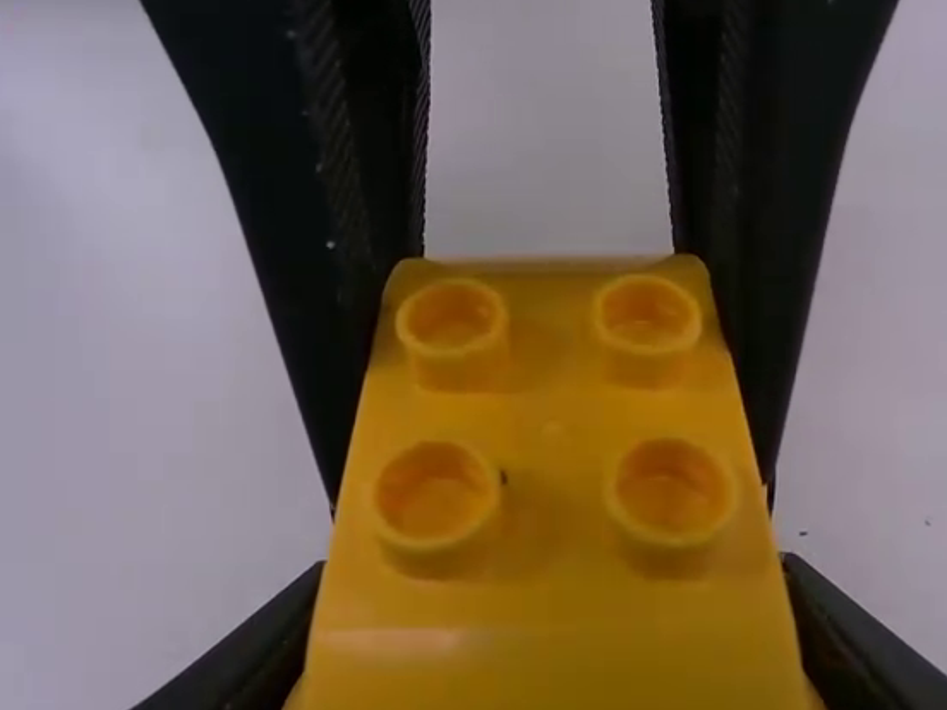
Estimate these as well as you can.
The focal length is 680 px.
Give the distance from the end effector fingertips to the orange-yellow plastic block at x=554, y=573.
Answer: About 1.6in
